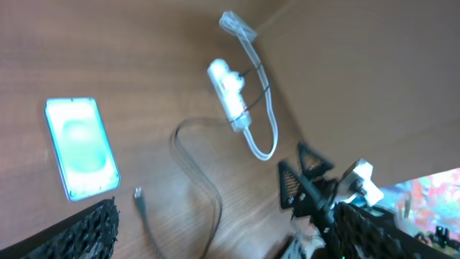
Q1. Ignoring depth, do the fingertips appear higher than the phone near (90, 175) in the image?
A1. No.

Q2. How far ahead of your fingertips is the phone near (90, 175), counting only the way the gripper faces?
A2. Around 20.3 cm to go.

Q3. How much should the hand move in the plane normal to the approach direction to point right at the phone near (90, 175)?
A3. It's 20.5 cm to the left and 13.6 cm down in the gripper's frame.

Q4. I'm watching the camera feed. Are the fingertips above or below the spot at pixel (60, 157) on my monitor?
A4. The fingertips appear below the spot at pixel (60, 157) in the image.

